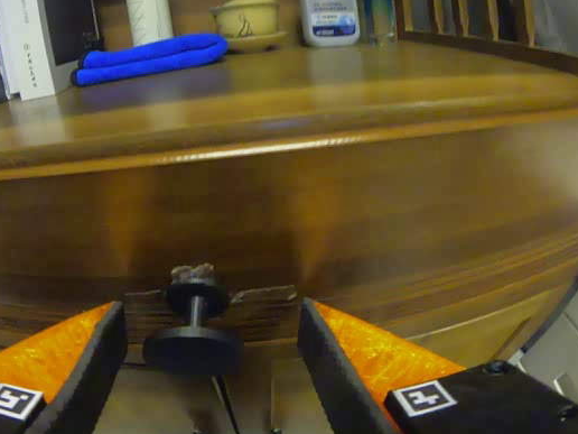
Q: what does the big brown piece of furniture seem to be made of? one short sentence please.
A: it seems to be made of varnished wood.
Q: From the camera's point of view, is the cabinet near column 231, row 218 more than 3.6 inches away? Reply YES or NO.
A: YES
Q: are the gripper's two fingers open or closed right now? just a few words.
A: open, spread apart
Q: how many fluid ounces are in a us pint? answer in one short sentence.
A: there are 16 us fluid ounces in a us pint.
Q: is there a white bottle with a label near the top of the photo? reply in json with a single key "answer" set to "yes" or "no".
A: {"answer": "yes"}
